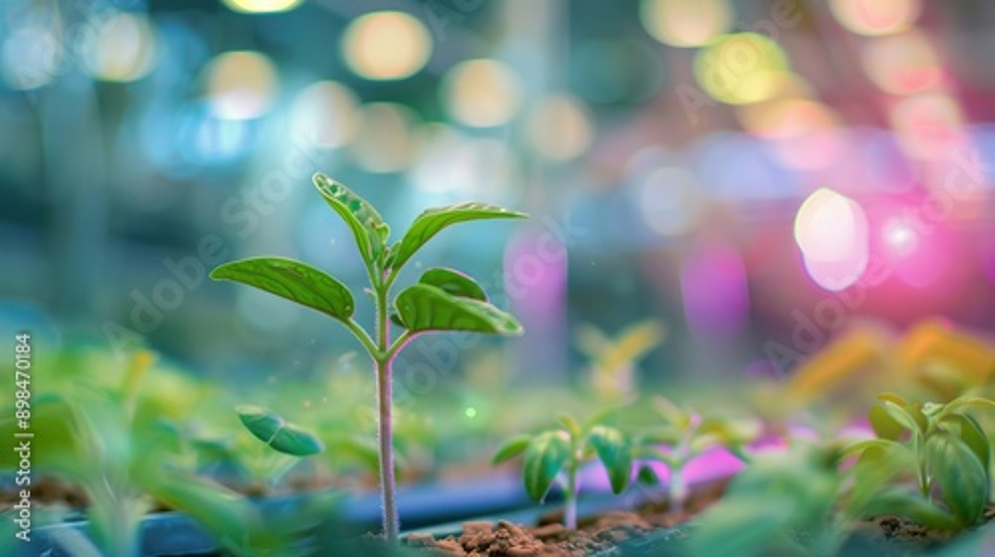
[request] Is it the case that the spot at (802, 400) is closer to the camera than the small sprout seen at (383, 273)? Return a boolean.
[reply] False
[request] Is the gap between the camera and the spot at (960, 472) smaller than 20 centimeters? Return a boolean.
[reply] False
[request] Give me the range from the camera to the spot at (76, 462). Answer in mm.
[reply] 444
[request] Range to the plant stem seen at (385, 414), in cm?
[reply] 45.1
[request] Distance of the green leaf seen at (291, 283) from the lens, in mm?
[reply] 438
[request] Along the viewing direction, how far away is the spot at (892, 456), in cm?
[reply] 45.5
